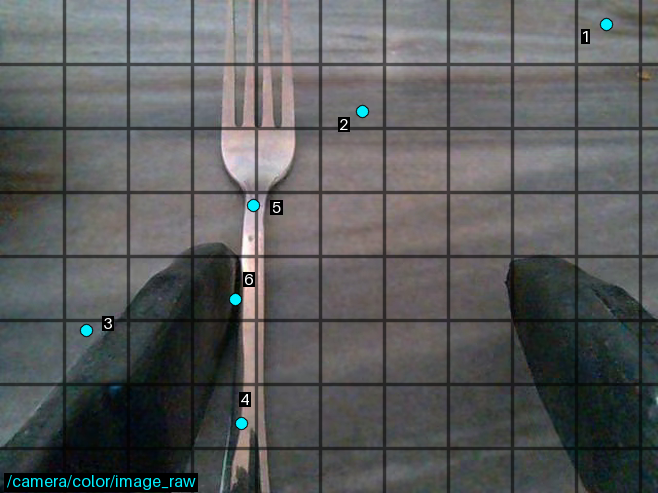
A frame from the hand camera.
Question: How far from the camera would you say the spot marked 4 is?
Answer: 80 millimetres

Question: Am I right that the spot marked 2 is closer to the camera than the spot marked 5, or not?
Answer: no

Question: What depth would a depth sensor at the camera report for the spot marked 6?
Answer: 100 millimetres

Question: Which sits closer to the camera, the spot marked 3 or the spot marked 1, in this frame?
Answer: the spot marked 3

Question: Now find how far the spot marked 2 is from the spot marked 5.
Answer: 54 millimetres

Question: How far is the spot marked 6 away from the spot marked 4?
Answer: 29 millimetres

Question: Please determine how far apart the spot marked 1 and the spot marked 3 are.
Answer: 242 millimetres

